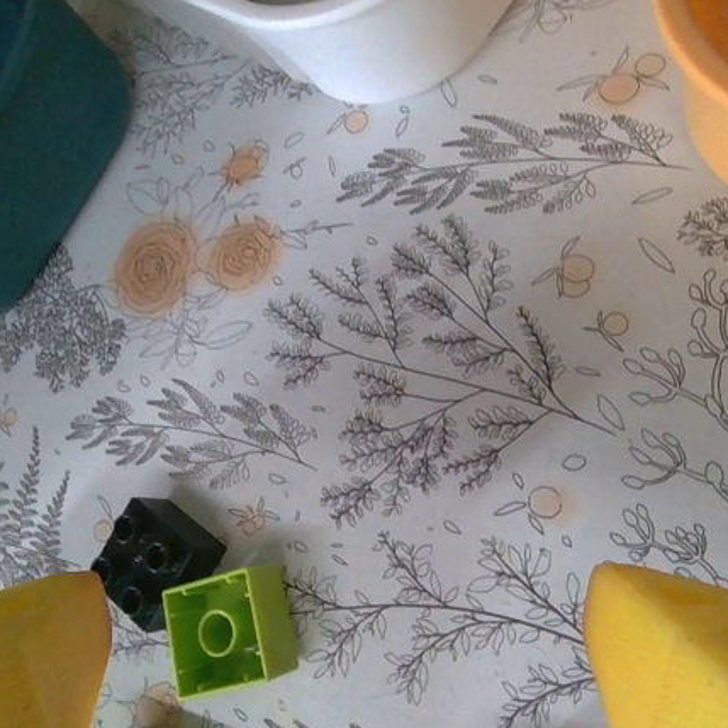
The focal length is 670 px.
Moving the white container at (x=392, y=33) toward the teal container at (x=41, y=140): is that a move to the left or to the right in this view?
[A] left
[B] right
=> [A] left
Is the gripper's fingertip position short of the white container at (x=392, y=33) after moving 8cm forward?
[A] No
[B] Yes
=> [B] Yes
